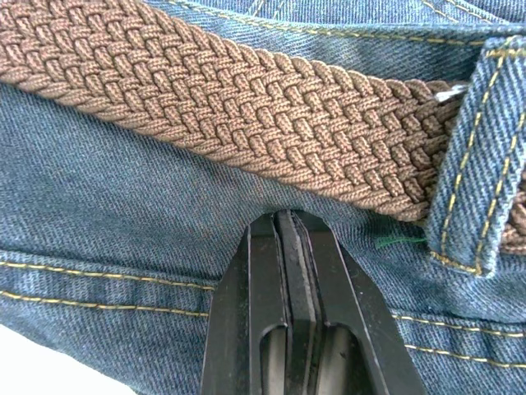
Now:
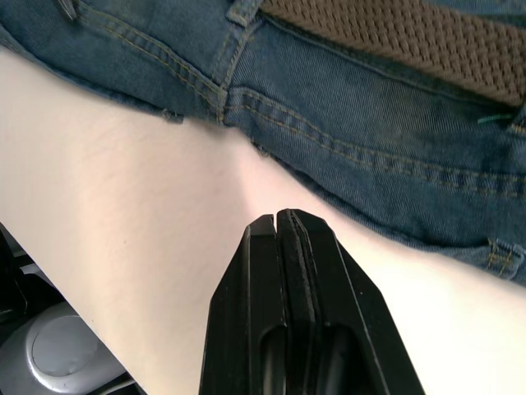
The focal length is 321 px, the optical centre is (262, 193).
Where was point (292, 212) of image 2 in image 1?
on the gripper
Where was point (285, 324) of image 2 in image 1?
on the gripper
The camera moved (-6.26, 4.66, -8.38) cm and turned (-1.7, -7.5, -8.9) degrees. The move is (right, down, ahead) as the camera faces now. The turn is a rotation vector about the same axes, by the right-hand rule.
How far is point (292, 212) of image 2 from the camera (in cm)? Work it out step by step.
Same point in image 1: it moves with the camera, so can't triangulate
Depth by eye: about 8.6 cm
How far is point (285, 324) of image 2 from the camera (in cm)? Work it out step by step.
Same point in image 1: it moves with the camera, so can't triangulate
Depth by eye: about 5.6 cm
